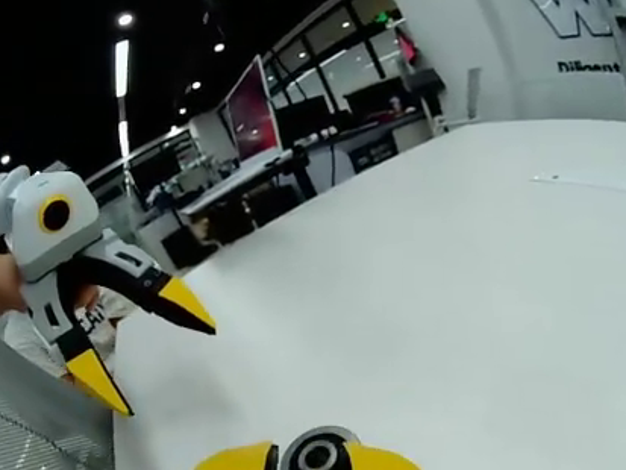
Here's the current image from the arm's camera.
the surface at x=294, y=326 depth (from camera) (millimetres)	268
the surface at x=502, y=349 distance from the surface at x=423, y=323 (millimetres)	63
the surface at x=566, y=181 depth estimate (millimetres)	325
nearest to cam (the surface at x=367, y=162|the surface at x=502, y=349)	surface at x=502, y=349
